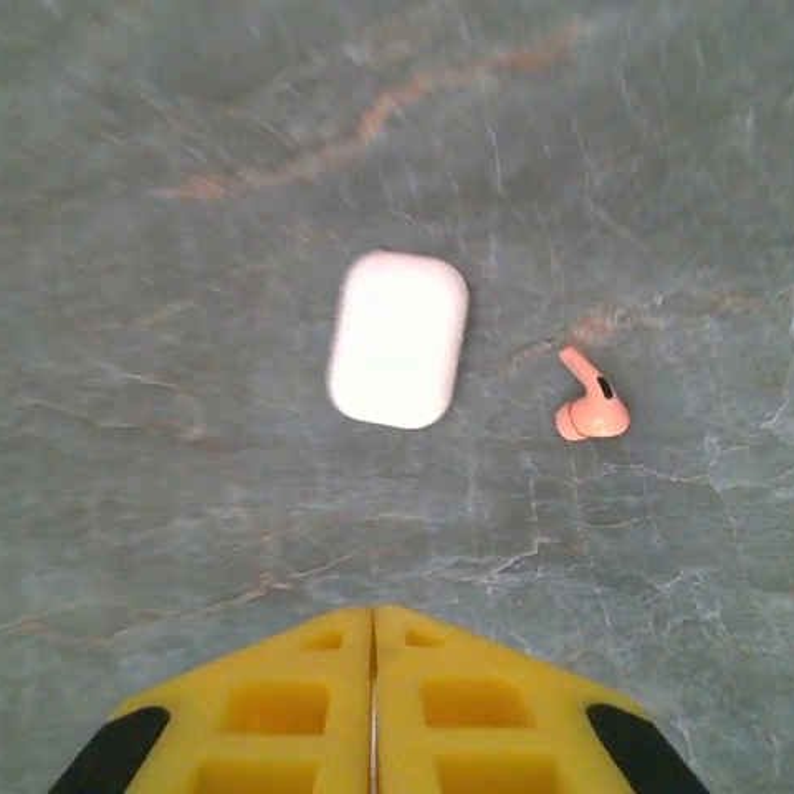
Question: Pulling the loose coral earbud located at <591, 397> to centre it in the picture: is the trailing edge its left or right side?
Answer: right

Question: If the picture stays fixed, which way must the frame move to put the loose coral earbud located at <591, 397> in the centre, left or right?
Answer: right

